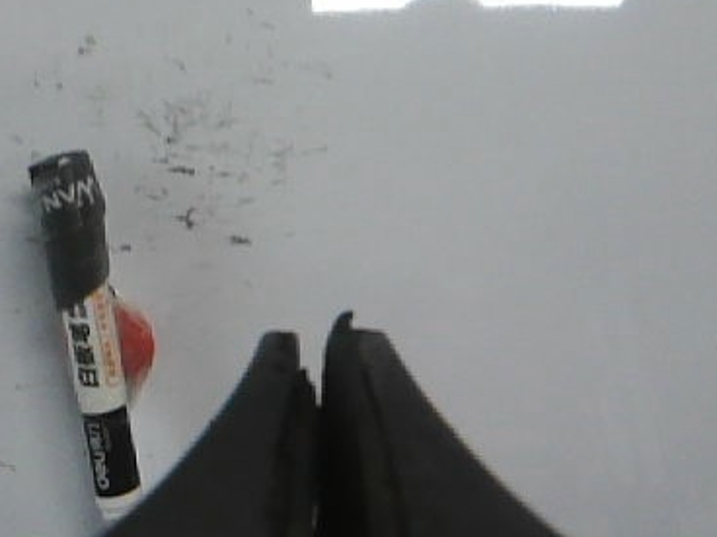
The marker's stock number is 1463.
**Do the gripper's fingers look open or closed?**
The gripper looks closed, with its fingers together.

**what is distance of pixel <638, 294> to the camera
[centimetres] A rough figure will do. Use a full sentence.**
Pixel <638, 294> sits 34 cm from the camera.

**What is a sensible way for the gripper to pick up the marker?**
Grasp it across the middle of its barrel

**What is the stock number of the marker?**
1463

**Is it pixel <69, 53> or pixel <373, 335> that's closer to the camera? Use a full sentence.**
Pixel <69, 53> and pixel <373, 335> differ in depth, and the closer of them is pixel <373, 335>.

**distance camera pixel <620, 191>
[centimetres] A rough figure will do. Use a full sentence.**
The distance from the camera to pixel <620, 191> is 34 cm.

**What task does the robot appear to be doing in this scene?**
Possibly picking up a marker

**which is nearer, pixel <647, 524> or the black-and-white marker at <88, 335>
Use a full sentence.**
Comparing pixel <647, 524> and the black-and-white marker at <88, 335>, the smaller distance from the camera belongs to the black-and-white marker at <88, 335>.

